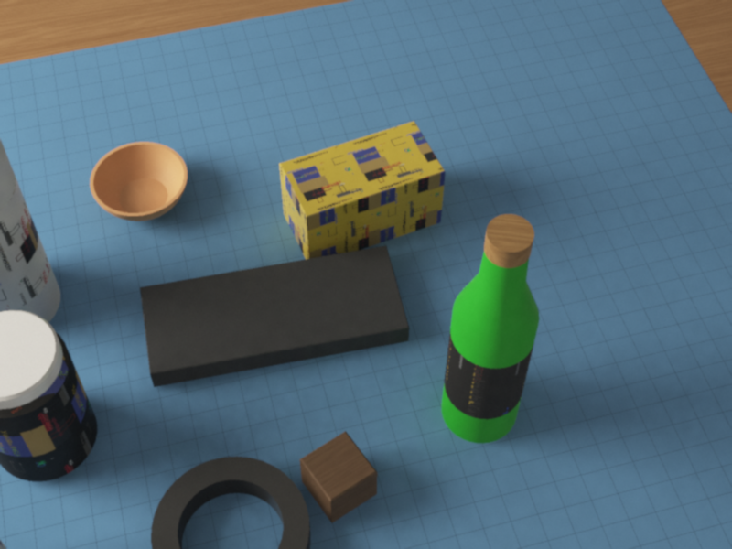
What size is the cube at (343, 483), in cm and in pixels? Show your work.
Physical span ≈ 5.2 cm
Edges: (320, 448), (358, 505)
Apparent span = √((358 - 320)² + (505 - 448)²) = 69 px
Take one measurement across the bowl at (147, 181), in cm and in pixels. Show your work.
Physical span ≈ 8.4 cm
Edges: (90, 181), (186, 181)
Apparent span = 186 - 90 = 96 px
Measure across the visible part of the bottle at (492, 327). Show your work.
Physical span ≈ 5.8 cm
Edges: (451, 323), (535, 333)
Apparent span = √((535 - 451)² + (333 - 323)²) = 85 px
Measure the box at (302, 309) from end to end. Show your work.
Physical span ≈ 20.9 cm
Edges: (146, 337), (398, 292)
Apparent span = √((398 - 146)² + (337 - 292)²) = 256 px
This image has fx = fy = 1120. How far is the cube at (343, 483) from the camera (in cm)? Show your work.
Distance from the camera = focal length · physical span / apparent span = 1120 · 5.2 / 69 = 84.4 cm
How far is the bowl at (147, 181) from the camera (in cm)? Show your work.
Distance from the camera = focal length · physical span / apparent span = 1120 · 8.4 / 96 = 98.0 cm
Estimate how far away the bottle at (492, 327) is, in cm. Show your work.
Distance from the camera = focal length · physical span / apparent span = 1120 · 5.8 / 85 = 76.4 cm
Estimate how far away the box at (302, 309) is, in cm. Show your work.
Distance from the camera = focal length · physical span / apparent span = 1120 · 20.9 / 256 = 91.4 cm
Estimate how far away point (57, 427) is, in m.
0.797
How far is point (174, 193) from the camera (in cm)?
100.2
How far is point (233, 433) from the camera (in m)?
0.874
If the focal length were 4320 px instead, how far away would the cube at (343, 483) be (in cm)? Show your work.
Distance from the camera = focal length · physical span / apparent span = 4320 · 5.2 / 69 = 325.6 cm
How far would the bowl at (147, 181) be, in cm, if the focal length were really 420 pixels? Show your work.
Distance from the camera = focal length · physical span / apparent span = 420 · 8.4 / 96 = 36.8 cm
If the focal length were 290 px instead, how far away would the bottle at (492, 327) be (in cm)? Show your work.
Distance from the camera = focal length · physical span / apparent span = 290 · 5.8 / 85 = 19.8 cm
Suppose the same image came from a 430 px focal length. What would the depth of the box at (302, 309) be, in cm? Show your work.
Distance from the camera = focal length · physical span / apparent span = 430 · 20.9 / 256 = 35.1 cm
